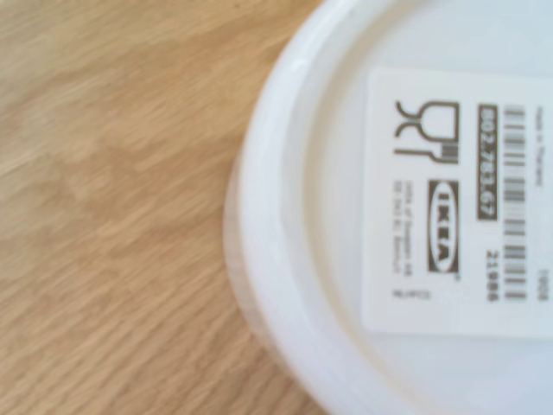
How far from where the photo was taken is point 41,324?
0.466 ft

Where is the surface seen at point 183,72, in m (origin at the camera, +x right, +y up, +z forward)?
(-0.032, 0.044, 0.164)

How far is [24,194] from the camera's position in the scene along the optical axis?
148 mm

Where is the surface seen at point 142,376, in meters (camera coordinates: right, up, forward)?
(-0.039, -0.046, 0.144)

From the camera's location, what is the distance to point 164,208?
15.4cm

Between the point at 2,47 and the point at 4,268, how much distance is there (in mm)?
66

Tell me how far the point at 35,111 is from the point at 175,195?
1.86 inches

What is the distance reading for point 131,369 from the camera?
0.14 m

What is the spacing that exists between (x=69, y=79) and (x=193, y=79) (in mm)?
37

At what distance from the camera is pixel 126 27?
0.537ft

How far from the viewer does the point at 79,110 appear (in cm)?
15.6

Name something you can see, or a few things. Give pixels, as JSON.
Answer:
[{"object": "barcode label", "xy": [458, 203]}]

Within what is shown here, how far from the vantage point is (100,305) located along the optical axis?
0.15 m

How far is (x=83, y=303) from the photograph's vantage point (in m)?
0.14

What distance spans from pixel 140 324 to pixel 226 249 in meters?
0.03
